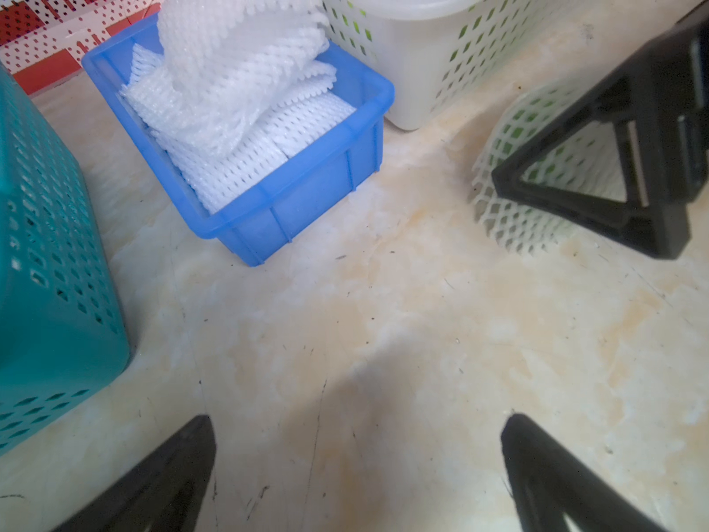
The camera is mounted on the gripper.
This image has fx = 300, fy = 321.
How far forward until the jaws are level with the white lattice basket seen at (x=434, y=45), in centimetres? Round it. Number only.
12
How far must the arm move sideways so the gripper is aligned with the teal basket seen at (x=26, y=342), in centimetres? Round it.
12 left
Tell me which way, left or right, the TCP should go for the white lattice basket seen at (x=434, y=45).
right
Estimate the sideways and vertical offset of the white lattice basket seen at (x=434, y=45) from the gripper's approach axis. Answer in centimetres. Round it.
4 right and 11 up
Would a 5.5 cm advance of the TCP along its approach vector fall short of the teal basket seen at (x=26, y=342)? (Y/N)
N
